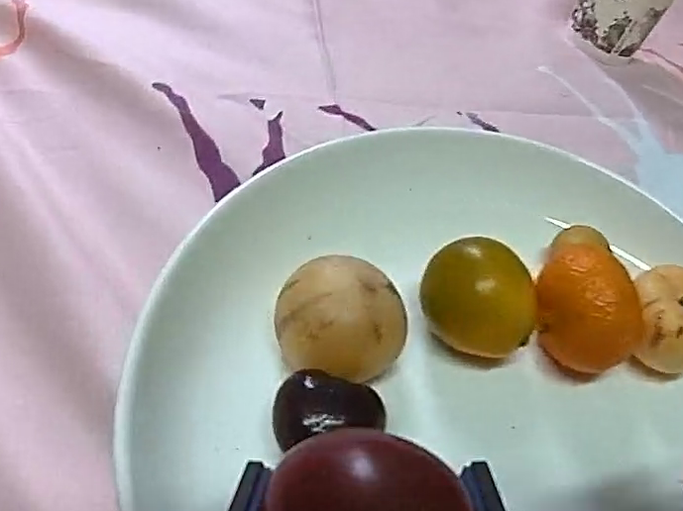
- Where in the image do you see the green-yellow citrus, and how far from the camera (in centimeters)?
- 479,298, 19.5 cm
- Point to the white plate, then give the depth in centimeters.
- 596,460, 20.3 cm
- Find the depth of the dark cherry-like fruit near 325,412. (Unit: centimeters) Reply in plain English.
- 16.8 cm from the camera.
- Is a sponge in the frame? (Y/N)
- N
